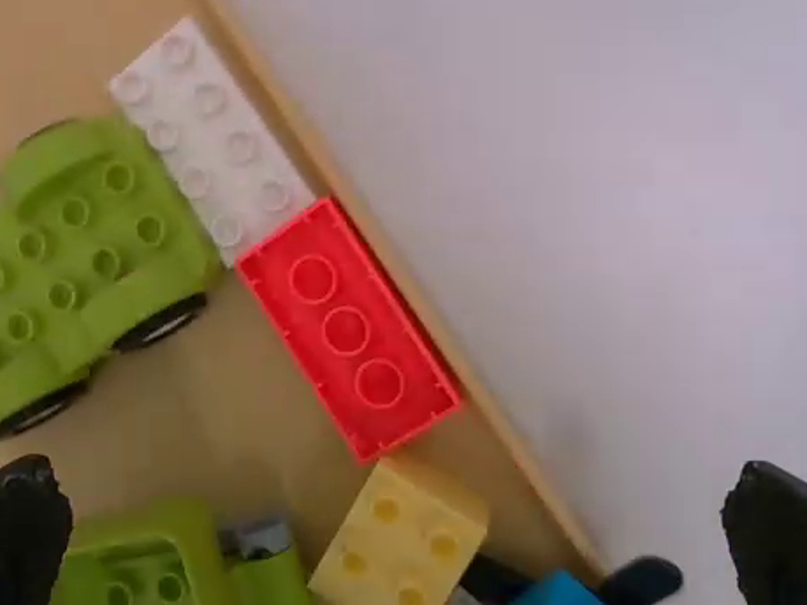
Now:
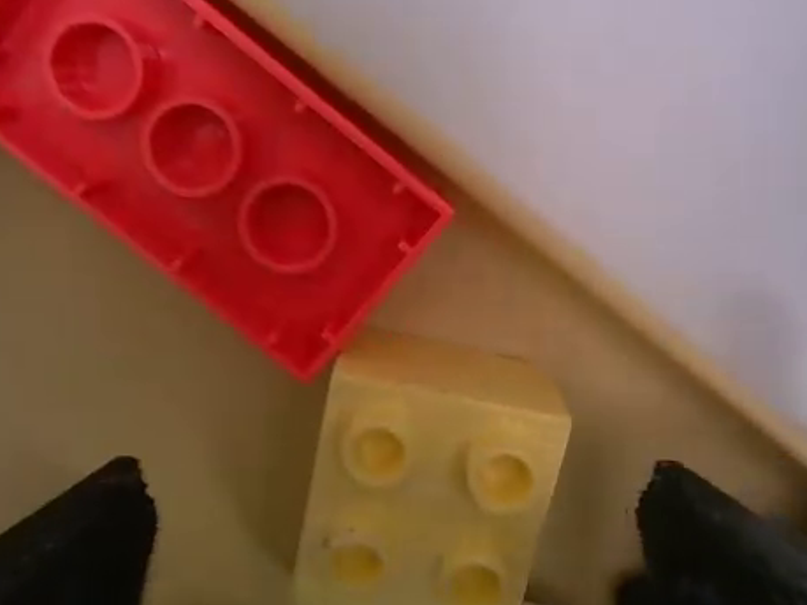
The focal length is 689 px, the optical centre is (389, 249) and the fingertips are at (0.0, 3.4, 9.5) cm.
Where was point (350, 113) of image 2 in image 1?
[427, 339]
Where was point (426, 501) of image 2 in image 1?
[401, 543]
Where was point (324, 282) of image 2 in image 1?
[388, 417]
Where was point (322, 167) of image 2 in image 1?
[405, 363]
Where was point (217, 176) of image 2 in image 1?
[352, 349]
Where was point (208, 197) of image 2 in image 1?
[345, 357]
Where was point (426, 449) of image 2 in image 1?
[409, 517]
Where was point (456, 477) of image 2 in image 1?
[419, 537]
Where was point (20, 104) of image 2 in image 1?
[271, 283]
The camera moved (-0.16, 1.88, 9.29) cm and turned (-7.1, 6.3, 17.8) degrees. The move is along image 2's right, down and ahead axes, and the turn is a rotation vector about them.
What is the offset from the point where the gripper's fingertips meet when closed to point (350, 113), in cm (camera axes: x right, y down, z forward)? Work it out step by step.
Same point in image 1: (427, 339)
Lens distortion: small
Corrected for the turn = (427, 339) rotated by (7.1, -6.3, -17.8) degrees = (365, 250)
Parallax in y = 250 − 113 = 137 px
Pixels from centre = 250 − 249 = 1 px
Depth = (focal length × move down − pixels from centre × move ahead) ÷ parallax = (689 × 1.88 − 1 × 9.29) ÷ 137 = (1295.32 − 9.29) ÷ 137 = 1286.03 ÷ 137 = 9.4 cm
Right of the camera = (x − centre x) × depth ÷ focal length = (350 − 389) × 9.4 ÷ 689 = -0.5 cm
Down from the camera = (y − centre y) × depth ÷ focal length = (113 − 249) × 9.4 ÷ 689 = -1.9 cm
Offset = (right, down, depth) − fingertips = (-0.5, -1.9, 9.4) − (0.0, 3.4, 9.5) = (-0.5, -5.3, -0.1) cm
Between the fingers? no
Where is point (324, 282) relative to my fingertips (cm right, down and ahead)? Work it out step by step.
Same point in image 1: (388, 417)
Lens distortion: small
Corrected for the turn = (388, 417) rotated by (7.1, -6.3, -17.8) degrees = (351, 334)
Parallax in y = 334 − 282 = 52 px
Pixels from centre = 334 − 249 = 85 px
Depth = (focal length × move down − pixels from centre × move ahead) ÷ parallax = (689 × 1.88 − 85 × 9.29) ÷ 52 = (1295.32 − 789.65) ÷ 52 = 505.67 ÷ 52 = 9.7 cm
Right of the camera = (x − centre x) × depth ÷ focal length = (324 − 389) × 9.7 ÷ 689 = -0.9 cm
Down from the camera = (y − centre y) × depth ÷ focal length = (282 − 249) × 9.7 ÷ 689 = 0.5 cm
Offset = (right, down, depth) − fingertips = (-0.9, 0.5, 9.7) − (0.0, 3.4, 9.5) = (-0.9, -2.9, 0.2) cm
Between the fingers? no
